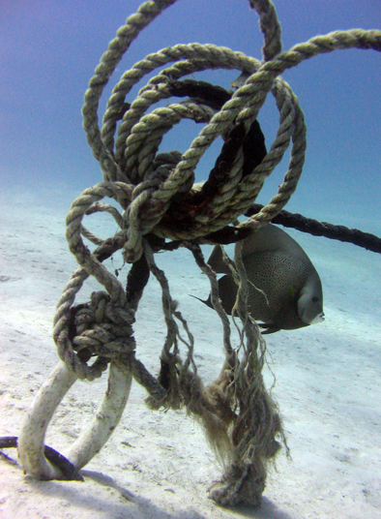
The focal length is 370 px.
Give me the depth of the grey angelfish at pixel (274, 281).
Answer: 88.2 cm
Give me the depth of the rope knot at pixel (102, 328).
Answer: 66.5 cm
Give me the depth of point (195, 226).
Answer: 63.6 cm
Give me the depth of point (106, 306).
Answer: 67.8 cm
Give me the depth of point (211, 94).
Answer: 66.2 cm
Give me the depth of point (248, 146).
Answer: 62.8 cm
